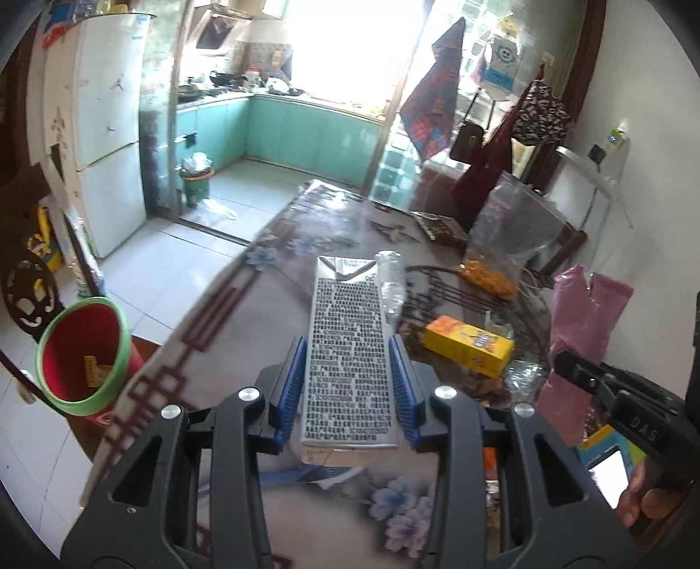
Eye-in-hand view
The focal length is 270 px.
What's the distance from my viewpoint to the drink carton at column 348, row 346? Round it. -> Maybe 0.1 m.
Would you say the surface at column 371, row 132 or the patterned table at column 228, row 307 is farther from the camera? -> Looks like the surface at column 371, row 132.
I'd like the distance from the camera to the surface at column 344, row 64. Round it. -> 2.3 m or so.
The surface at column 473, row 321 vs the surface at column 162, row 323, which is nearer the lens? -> The surface at column 473, row 321 is closer to the camera.
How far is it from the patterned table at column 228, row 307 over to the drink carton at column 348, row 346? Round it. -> Estimated: 0.3 m.
